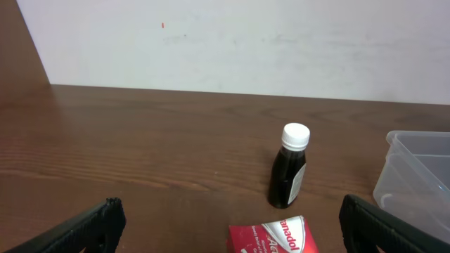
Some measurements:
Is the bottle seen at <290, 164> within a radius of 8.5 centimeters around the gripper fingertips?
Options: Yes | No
No
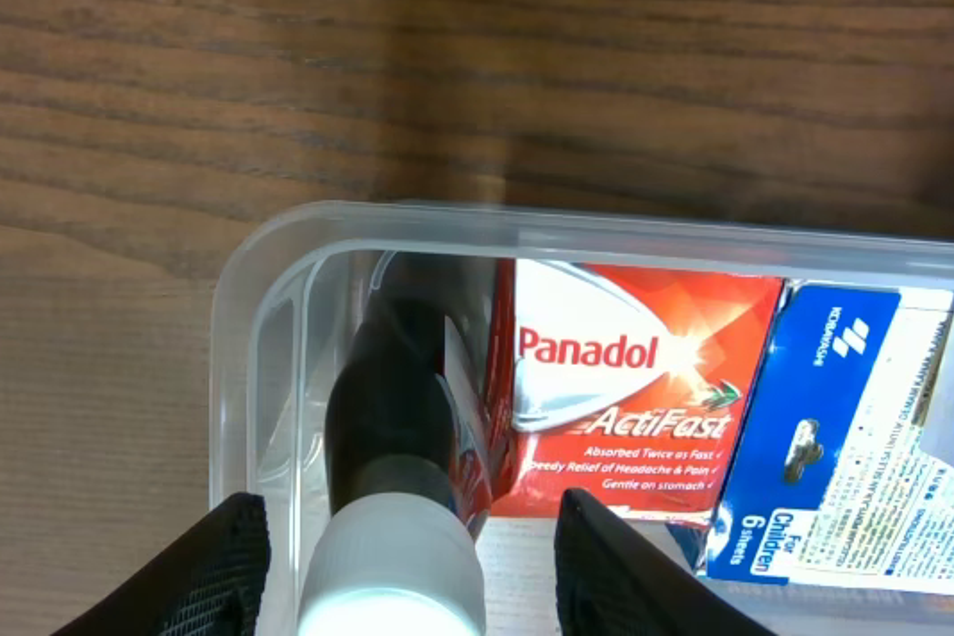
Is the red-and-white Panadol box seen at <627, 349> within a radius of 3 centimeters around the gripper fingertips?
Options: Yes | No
No
